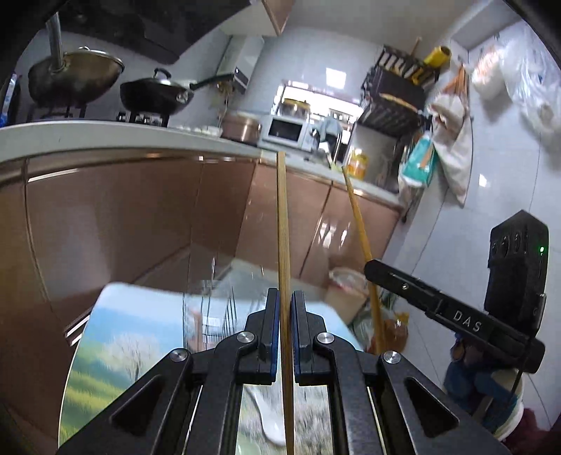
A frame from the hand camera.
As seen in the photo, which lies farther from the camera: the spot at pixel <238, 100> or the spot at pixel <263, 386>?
The spot at pixel <238, 100>.

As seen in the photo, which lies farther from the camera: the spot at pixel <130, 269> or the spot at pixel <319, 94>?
The spot at pixel <319, 94>.

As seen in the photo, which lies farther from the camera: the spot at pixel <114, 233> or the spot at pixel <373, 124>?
The spot at pixel <373, 124>.

